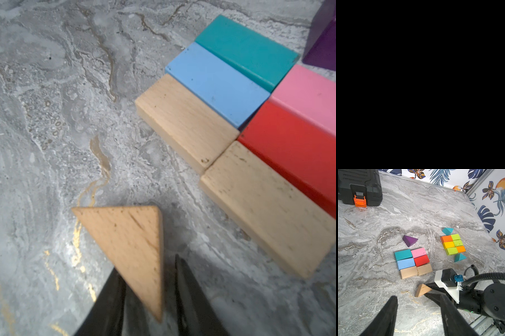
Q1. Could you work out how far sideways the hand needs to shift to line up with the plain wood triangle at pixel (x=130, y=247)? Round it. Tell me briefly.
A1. Roughly 1 centimetre left.

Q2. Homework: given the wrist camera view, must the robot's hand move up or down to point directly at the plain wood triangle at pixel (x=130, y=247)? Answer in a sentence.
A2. It has to go up to point at the plain wood triangle at pixel (x=130, y=247).

